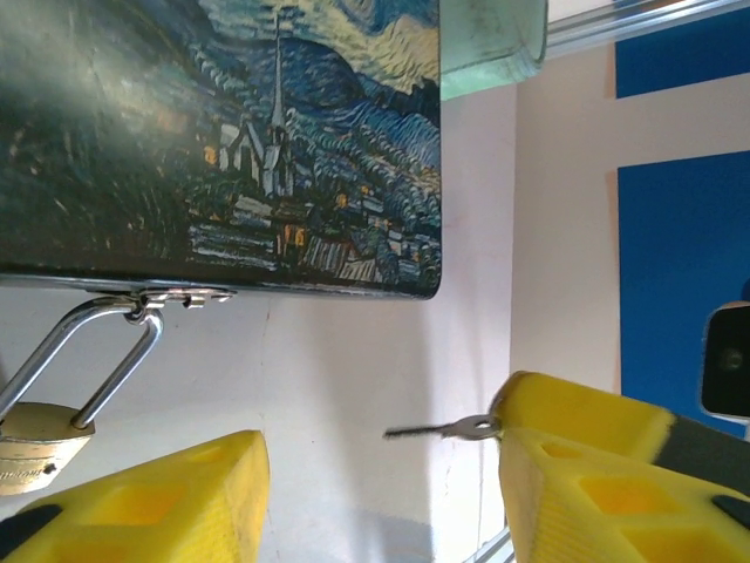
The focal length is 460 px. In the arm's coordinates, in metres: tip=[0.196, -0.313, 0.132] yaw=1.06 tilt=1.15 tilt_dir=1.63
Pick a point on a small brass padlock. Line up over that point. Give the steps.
Small brass padlock: at (35, 443)
Going straight down, the gripper lands at: (69, 402)
Offset right in the picture: about -0.021 m
Offset up in the picture: about -0.005 m
Picture right, in the arm's axes = (cos(yaw), sin(yaw)) = (cos(1.06), sin(1.06)) = (0.489, 0.872)
Picture up, in the arm's axes = (-sin(yaw), cos(yaw)) = (-0.872, 0.489)
Move = offset right * picture right + offset up * picture up = -0.021 * (0.489, 0.872) + (-0.005) * (-0.872, 0.489) = (-0.006, -0.021) m
Target = tip + move = (0.196, -0.313) + (-0.006, -0.021) = (0.190, -0.334) m
Length of the move = sqrt((-0.006)^2 + (-0.021)^2) = 0.022 m
Lined up to begin with (within 0.02 m)? 0.022 >= 0.02, so no
